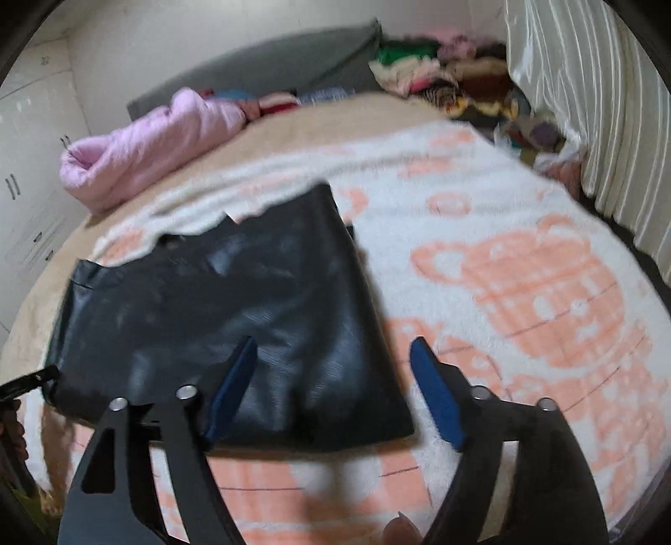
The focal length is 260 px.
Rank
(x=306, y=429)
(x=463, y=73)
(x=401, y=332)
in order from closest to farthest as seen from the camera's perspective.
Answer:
(x=306, y=429) < (x=401, y=332) < (x=463, y=73)

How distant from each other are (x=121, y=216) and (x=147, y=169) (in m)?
0.24

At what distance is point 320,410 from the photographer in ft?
0.41

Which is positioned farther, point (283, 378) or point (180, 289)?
point (180, 289)

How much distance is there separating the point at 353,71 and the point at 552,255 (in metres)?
1.90

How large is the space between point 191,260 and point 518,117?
70.06 inches

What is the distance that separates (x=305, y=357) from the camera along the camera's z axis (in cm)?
15.0

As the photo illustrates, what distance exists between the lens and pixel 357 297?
0.17 m

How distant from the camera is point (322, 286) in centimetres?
18.6

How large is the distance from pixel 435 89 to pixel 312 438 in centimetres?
162.8

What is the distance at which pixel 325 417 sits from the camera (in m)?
0.12

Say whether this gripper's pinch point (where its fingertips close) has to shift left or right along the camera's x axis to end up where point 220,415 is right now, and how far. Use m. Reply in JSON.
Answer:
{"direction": "left", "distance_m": 0.036}

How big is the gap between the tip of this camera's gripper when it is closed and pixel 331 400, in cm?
3.2

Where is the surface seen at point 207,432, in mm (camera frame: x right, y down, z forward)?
(-36, 45, 57)

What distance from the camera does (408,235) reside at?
282mm

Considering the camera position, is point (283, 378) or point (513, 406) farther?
point (283, 378)

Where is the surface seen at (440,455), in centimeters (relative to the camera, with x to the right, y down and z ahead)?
(6.7, 11.4, 12.2)

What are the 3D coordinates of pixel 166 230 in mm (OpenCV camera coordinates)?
(-326, -85, 420)

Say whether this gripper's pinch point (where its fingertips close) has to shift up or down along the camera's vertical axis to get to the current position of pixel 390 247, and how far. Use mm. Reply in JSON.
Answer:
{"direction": "up", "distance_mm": 66}

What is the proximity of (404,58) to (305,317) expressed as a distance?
1.65 meters

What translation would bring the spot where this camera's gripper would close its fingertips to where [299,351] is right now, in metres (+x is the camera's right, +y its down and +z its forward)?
(-0.022, 0.011, 0.025)

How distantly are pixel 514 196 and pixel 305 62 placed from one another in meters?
1.86

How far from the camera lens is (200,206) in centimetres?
46.2

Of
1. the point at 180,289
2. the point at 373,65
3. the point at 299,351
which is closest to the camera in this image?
the point at 299,351

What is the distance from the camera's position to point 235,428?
125 millimetres

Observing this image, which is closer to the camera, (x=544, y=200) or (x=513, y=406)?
(x=513, y=406)

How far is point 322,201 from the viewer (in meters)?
0.25
